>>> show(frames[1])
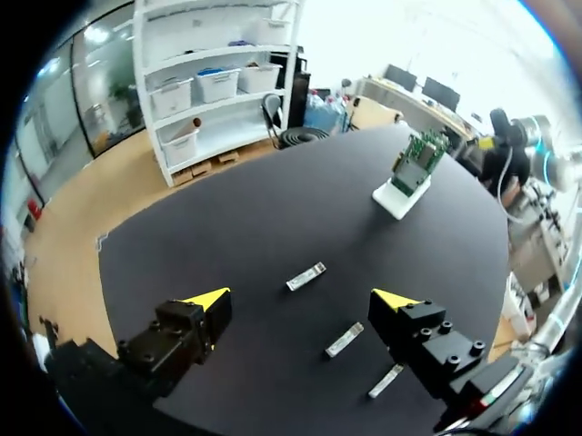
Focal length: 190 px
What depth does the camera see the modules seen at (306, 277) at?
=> 9.8 inches.
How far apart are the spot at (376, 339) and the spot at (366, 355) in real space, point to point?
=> 1.1 inches.
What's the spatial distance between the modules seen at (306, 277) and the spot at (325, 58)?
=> 105.1 inches.
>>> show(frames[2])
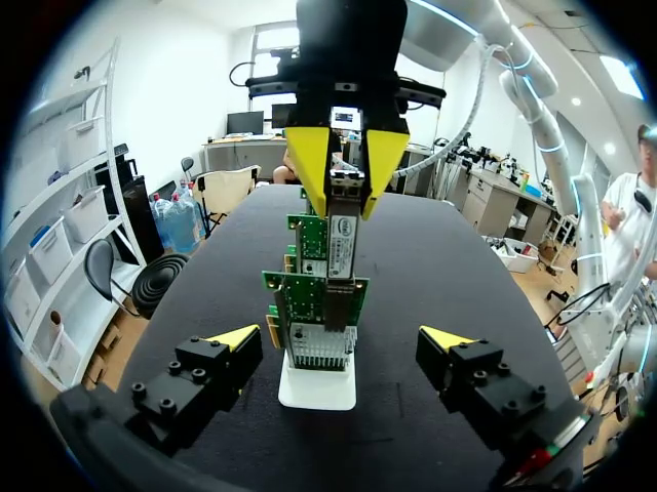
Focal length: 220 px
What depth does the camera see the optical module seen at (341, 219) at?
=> 4.4 inches.
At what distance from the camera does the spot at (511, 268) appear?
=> 62.6 inches.
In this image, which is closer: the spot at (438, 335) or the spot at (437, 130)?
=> The spot at (438, 335).
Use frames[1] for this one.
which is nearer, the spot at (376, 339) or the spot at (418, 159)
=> The spot at (376, 339).
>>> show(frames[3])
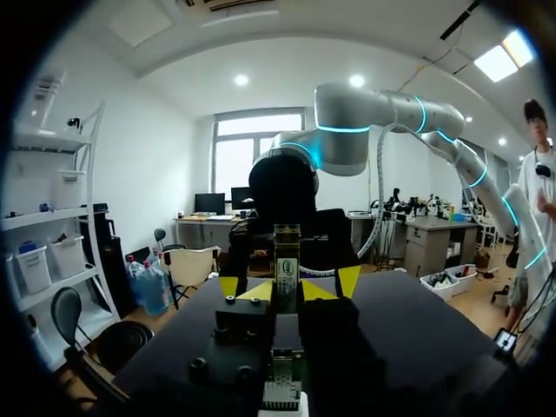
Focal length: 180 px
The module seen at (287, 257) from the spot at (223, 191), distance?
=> 130.2 inches.
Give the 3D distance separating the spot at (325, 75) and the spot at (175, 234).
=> 124.4 inches.
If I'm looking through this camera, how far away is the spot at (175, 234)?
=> 97.6 inches.
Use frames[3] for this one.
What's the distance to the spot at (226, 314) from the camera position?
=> 2.7 inches.
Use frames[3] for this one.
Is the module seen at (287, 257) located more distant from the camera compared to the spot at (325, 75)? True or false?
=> False.
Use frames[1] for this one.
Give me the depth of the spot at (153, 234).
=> 9.9 inches.
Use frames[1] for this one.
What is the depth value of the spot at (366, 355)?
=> 7.6 inches.
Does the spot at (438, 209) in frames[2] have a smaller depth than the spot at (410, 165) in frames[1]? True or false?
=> False.
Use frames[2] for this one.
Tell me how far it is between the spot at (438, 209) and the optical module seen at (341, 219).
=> 24.9 inches.
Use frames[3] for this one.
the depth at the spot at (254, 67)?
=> 66.5 inches.
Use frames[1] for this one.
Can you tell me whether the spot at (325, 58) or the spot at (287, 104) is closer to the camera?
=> The spot at (287, 104).
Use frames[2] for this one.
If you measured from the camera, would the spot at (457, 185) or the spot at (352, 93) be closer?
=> The spot at (352, 93).
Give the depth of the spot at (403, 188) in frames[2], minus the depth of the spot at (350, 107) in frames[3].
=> 97.4 inches.
